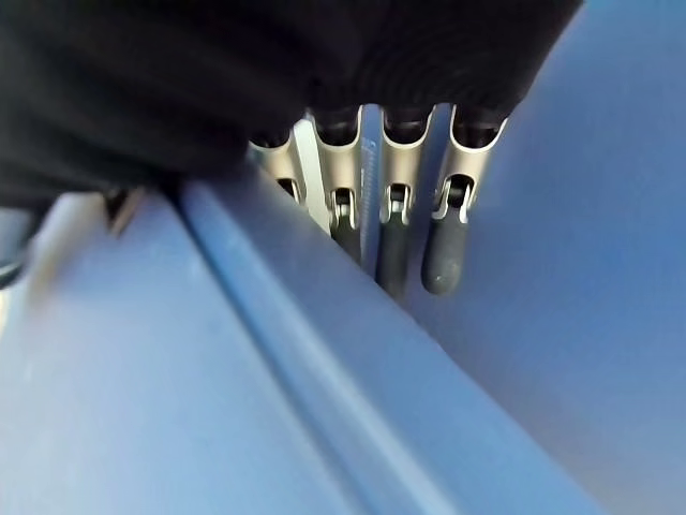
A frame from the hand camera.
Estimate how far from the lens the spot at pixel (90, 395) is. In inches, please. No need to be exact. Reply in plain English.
The depth of the spot at pixel (90, 395) is 3 inches.
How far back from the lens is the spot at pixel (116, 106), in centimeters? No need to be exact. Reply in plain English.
Measured from the camera, the spot at pixel (116, 106) is 5 centimeters away.
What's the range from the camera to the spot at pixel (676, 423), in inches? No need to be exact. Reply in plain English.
The spot at pixel (676, 423) has a depth from the camera of 5 inches.
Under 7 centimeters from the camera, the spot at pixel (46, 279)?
no
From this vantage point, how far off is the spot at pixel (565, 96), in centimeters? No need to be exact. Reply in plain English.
The spot at pixel (565, 96) lies at roughly 12 centimeters from the camera.
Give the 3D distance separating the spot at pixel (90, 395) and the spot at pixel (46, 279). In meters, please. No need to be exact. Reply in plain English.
The spot at pixel (90, 395) and the spot at pixel (46, 279) sit about 0.06 meters from each other.
